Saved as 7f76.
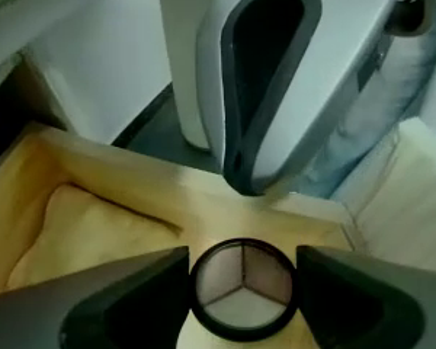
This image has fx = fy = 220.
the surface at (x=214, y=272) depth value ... 74 mm
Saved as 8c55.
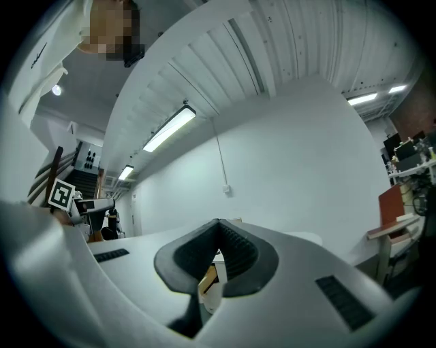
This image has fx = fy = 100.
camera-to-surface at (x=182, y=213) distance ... 1608 mm
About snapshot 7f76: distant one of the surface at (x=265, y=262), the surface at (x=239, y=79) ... The surface at (x=239, y=79)
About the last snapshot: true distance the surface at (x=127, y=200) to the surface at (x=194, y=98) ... 4924 mm
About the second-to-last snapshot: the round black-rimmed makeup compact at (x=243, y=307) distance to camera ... 67 mm
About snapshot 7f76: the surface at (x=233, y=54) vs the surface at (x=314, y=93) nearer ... The surface at (x=314, y=93)
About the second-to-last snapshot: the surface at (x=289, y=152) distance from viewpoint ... 85 mm
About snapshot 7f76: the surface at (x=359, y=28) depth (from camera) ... 62 mm
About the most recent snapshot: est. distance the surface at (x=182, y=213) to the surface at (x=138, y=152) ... 1875 mm
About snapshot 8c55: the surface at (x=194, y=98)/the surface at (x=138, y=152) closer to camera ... The surface at (x=194, y=98)
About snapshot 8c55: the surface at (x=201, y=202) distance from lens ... 1440 mm
